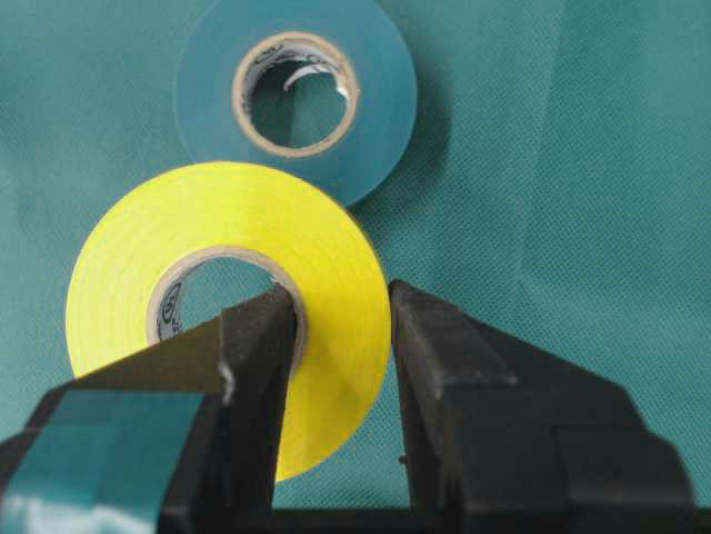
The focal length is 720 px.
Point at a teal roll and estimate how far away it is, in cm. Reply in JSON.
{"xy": [347, 39], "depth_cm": 21.3}
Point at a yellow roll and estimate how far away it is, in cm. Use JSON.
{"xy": [196, 214], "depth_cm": 14.0}
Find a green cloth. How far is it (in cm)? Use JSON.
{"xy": [544, 203], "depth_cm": 23.1}
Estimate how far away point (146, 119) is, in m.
0.230
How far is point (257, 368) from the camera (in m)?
0.111
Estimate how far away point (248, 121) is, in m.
0.215
